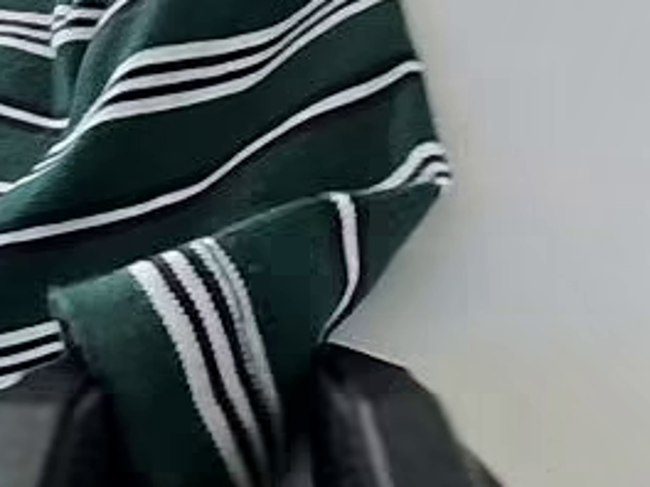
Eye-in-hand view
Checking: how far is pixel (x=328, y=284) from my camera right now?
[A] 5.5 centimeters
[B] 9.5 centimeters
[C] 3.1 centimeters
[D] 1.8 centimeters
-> B
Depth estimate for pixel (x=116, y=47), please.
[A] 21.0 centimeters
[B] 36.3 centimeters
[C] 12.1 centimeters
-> C
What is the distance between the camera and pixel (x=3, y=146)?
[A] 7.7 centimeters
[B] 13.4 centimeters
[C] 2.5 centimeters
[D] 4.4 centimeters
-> B
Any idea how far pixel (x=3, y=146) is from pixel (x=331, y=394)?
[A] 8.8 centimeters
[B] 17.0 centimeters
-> A
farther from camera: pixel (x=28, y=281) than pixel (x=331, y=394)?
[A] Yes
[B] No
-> A
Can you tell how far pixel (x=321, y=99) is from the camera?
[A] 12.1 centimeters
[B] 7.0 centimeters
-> A
